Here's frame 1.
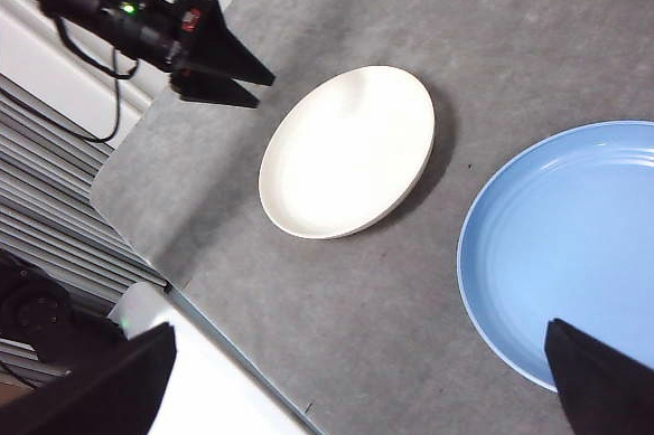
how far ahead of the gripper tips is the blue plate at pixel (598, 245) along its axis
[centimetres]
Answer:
21.8cm
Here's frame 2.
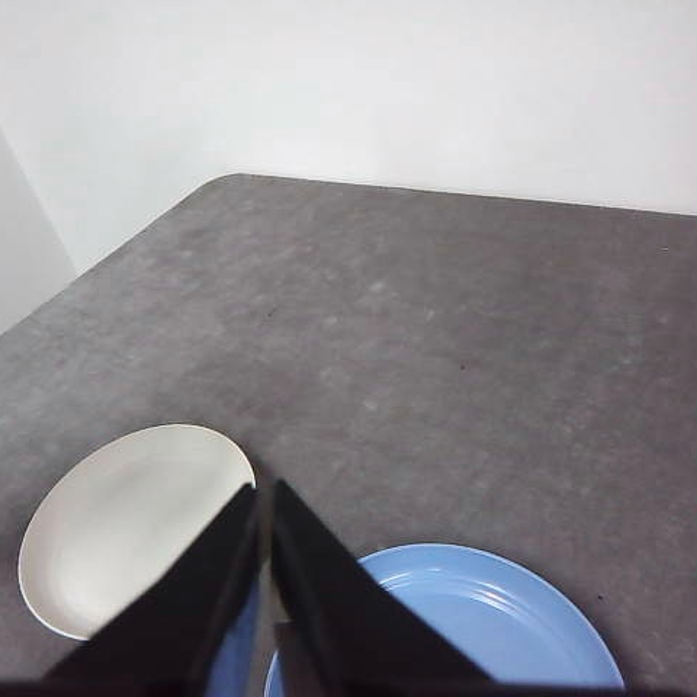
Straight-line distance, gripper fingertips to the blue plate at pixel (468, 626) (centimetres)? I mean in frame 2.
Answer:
34.7cm
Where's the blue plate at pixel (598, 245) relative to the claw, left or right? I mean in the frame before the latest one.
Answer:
right
